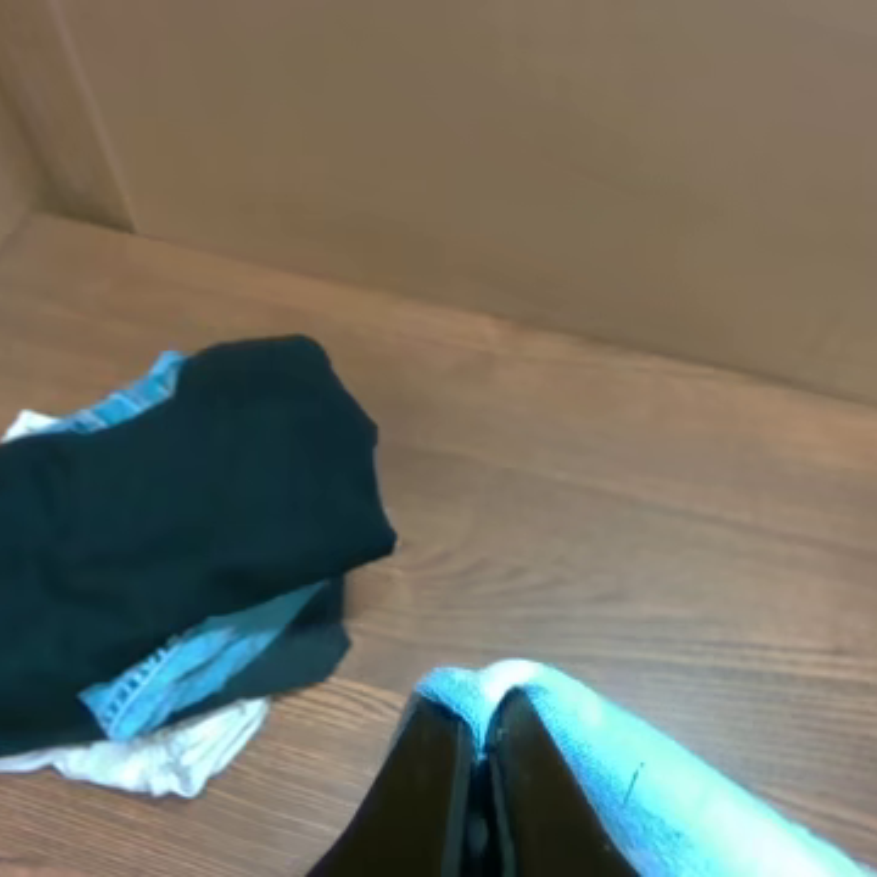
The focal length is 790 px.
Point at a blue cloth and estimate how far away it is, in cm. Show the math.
Location: (191, 668)
Endpoints: (97, 723), (319, 591)
Span in pixels = √((319 - 97)² + (723 - 591)²) = 258 px
Real span ≈ 16.3 cm
Depth = focal length × real span / span in pixels = 790 × 16.3 / 258 = 49.9 cm
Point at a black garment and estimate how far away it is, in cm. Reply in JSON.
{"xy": [71, 546], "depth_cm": 44.3}
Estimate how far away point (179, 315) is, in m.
0.752
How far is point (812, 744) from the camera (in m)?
0.585
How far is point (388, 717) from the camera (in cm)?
57.2
